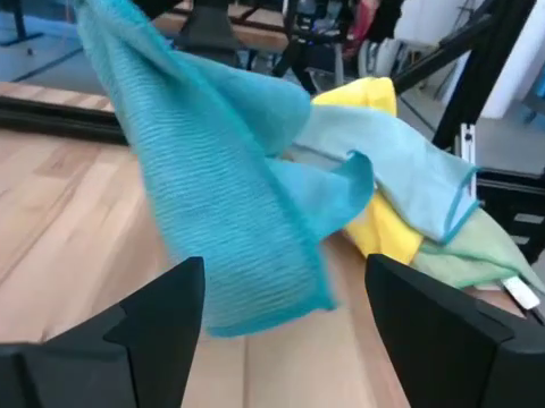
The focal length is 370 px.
The camera depth at point (208, 129) is 5.6 inches.
Between point (509, 79) and point (464, 158), the one more in the foreground is point (464, 158).
From the camera's viewpoint, the closer of point (419, 375) and point (214, 189) is point (419, 375).
